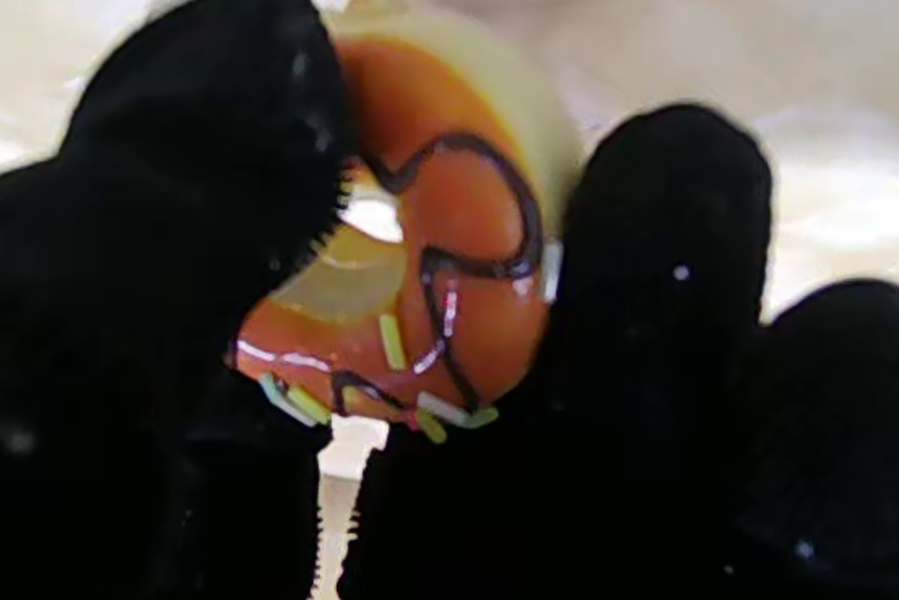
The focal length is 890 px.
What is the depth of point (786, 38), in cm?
10.9
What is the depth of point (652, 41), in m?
0.115
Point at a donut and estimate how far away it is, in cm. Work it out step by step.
Pixel: (395, 335)
Opposite edges: (368, 416), (477, 23)
Size in pixels = sqrt((477 - 368)^2 + (416 - 23)^2) = 408 px
Physical size ≈ 5.2 cm
Depth = focal length * physical size / size in pixels = 890 * 5.2 / 408 = 11.3 cm
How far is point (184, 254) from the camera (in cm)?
7.5
